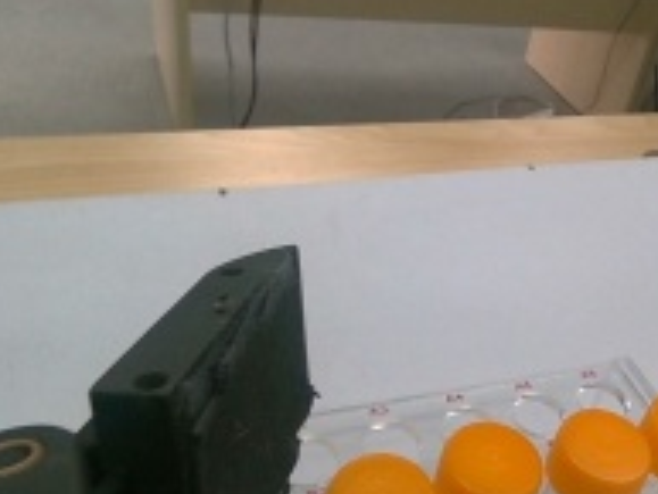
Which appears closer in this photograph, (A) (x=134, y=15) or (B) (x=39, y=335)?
(B) (x=39, y=335)

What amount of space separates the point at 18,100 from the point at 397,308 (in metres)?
1.73

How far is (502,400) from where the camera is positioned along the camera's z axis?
22.3 cm

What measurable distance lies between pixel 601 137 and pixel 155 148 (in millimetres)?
333

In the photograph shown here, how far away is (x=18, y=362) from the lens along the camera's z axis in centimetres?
32.0

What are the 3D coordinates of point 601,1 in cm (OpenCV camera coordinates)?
(63.1, -57.4, 165.8)

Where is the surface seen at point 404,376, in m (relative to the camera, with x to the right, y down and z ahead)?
(0.034, 0.057, 0.326)

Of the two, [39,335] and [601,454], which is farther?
[39,335]

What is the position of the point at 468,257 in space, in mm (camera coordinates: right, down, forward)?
(76, 6, 398)

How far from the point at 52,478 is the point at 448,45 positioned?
2.47 m

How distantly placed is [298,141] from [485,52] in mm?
2025

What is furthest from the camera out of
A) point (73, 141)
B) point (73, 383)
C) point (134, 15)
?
point (134, 15)

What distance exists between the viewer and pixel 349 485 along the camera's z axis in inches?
5.32

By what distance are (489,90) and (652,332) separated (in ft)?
6.27

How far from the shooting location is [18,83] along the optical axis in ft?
6.43

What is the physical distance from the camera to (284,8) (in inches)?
61.11

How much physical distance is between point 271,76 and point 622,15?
929 mm

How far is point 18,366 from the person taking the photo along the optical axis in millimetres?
318

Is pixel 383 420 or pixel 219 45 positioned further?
pixel 219 45

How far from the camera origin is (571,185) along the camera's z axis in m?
0.47

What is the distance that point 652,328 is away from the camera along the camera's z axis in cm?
36.2

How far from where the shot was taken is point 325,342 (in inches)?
13.39

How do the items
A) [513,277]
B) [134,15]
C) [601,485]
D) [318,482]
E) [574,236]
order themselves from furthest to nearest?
[134,15] > [574,236] > [513,277] > [318,482] > [601,485]
